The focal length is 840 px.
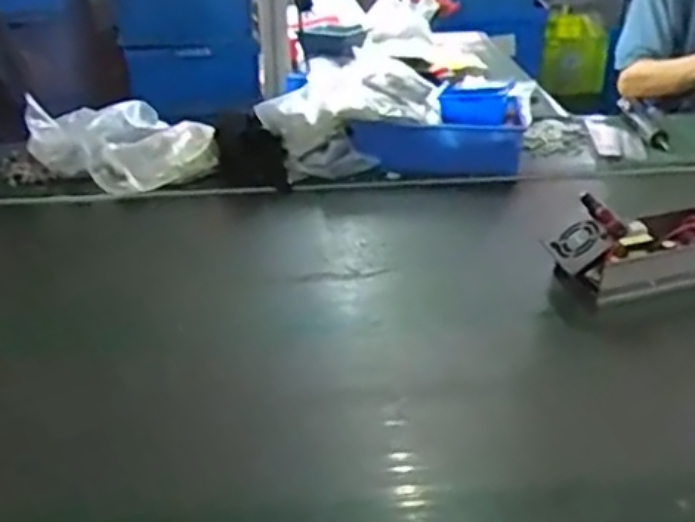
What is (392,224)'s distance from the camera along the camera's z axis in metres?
1.320

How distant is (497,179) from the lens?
1.424 metres

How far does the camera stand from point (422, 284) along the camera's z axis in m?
1.142

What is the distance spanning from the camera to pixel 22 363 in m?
1.056

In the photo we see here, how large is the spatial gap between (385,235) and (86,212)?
51.3 centimetres

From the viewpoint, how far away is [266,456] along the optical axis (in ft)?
2.616

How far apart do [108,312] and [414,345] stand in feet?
1.350

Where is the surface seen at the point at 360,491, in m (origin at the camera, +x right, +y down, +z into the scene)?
(0.011, 0.210, 0.757)

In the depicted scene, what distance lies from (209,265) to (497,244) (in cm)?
42.8

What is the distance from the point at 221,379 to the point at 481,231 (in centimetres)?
48.9

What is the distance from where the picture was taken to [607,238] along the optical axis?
40.19 inches

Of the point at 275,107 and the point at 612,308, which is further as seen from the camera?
the point at 275,107

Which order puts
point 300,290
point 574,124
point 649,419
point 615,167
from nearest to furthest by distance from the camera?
point 649,419 → point 300,290 → point 615,167 → point 574,124

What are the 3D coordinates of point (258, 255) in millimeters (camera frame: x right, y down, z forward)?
(-128, -8, 1189)

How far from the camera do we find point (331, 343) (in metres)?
1.017

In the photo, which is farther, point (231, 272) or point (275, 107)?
point (275, 107)

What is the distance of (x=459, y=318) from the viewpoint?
41.59 inches

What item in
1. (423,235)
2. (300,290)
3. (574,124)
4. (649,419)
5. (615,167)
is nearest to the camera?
(649,419)

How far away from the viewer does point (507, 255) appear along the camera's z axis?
1.211 metres

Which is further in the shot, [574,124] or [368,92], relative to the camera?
[574,124]

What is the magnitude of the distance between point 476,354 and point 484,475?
215 mm

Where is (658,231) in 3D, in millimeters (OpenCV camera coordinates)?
(428, -40, 1161)

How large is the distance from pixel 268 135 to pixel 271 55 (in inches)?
16.69
